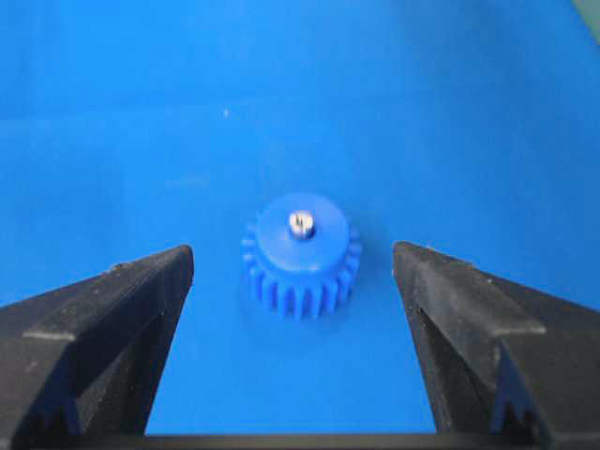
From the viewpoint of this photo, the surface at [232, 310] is 33.5 centimeters away.
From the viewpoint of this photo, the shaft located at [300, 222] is 30.9 centimeters away.
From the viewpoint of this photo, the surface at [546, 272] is 35.2 centimeters away.
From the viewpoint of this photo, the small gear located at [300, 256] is 30.5 centimeters away.
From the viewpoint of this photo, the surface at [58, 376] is 8.0 centimeters away.
